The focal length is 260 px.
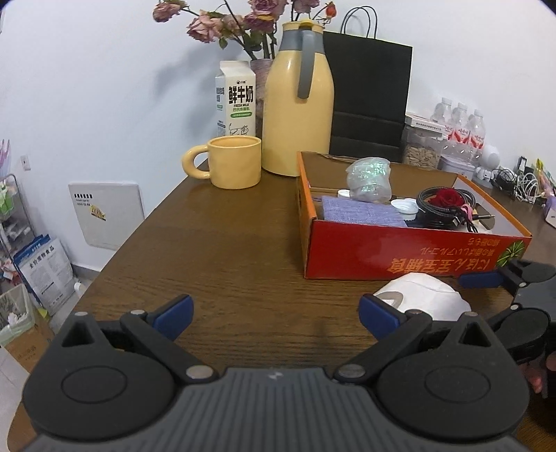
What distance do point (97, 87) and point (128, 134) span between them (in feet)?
0.780

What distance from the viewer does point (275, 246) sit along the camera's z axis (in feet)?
1.028

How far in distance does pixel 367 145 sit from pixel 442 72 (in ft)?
1.197

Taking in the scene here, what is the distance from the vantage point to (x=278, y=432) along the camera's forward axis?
4.0cm

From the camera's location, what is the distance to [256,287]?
254 mm

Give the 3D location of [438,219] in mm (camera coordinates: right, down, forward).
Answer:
(207, -17, 283)

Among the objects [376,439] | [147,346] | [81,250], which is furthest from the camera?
[81,250]

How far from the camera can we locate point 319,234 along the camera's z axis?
23.0cm

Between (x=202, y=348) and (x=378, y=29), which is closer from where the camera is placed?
(x=202, y=348)

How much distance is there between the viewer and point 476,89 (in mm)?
525

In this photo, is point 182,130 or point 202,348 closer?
point 202,348

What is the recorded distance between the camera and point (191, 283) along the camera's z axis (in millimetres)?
253

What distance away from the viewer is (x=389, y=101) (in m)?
0.518

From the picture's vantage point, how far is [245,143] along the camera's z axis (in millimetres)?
474

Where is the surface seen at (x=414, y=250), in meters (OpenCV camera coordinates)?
(0.139, 0.018, 0.235)

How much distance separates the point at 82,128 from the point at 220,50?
624 millimetres

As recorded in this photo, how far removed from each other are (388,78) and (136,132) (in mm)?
781

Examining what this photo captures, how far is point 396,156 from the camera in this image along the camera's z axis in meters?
0.579

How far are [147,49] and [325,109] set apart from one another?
61.5cm

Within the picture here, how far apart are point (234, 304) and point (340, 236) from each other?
0.116 meters

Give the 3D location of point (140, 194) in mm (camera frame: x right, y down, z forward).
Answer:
(-506, -142, 871)

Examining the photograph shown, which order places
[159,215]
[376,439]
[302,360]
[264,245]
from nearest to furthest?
[376,439]
[302,360]
[264,245]
[159,215]

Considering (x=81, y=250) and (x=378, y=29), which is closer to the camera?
(x=378, y=29)
